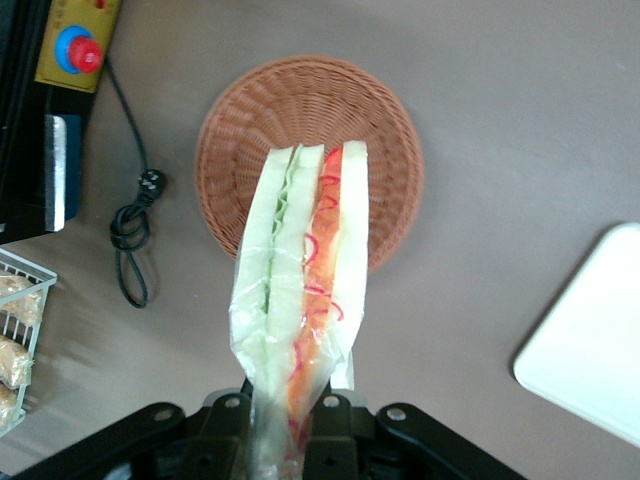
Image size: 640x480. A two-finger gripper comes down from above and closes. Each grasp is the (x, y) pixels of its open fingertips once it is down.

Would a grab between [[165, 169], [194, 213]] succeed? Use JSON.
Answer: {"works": false, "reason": "slips"}

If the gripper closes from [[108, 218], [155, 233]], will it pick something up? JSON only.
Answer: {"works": true}

